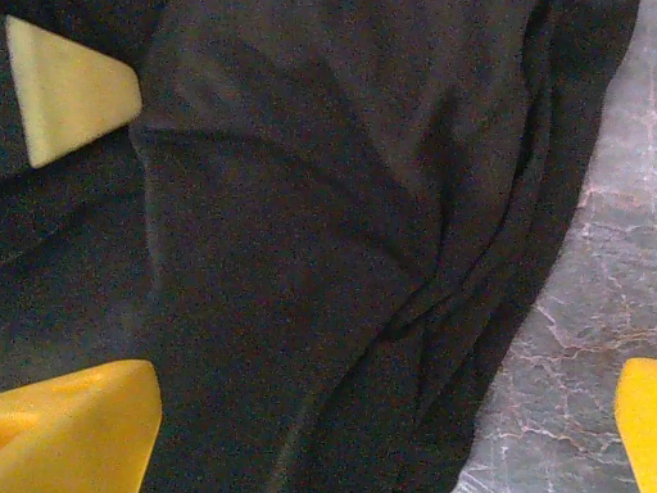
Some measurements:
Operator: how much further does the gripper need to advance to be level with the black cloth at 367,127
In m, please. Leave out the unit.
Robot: 0.065
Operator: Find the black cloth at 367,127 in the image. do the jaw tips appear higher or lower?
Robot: lower
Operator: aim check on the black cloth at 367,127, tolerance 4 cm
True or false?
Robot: true
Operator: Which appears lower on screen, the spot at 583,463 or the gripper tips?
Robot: the spot at 583,463
